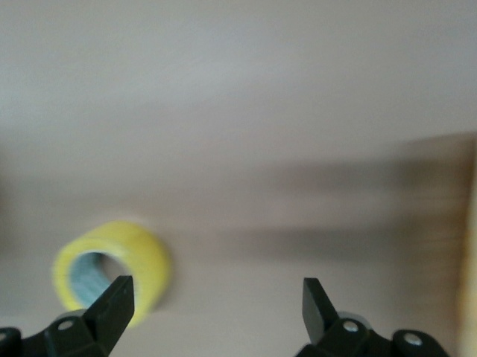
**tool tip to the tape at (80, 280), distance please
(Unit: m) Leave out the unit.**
0.230

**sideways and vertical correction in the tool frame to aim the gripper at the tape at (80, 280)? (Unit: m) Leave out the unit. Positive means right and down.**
(-0.164, 0.069)

